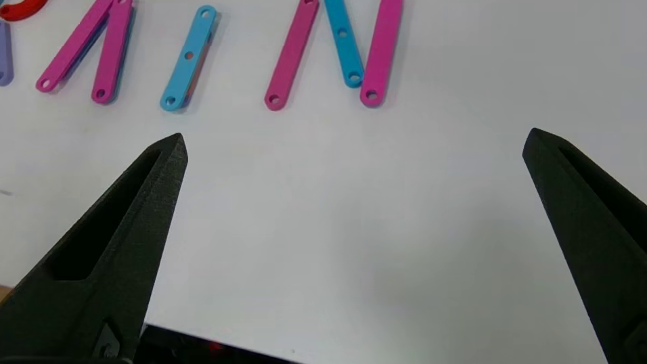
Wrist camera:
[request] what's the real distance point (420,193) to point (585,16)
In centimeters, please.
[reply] approx 21.8 centimeters
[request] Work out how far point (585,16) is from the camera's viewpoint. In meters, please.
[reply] Looks like 0.373 meters.
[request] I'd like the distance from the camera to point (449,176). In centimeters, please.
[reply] It's about 33.7 centimeters away.
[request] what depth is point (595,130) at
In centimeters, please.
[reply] Point (595,130) sits about 33.5 centimeters away.
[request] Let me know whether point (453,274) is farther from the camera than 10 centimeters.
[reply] yep
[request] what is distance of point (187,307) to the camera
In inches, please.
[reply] It's about 12.8 inches away.
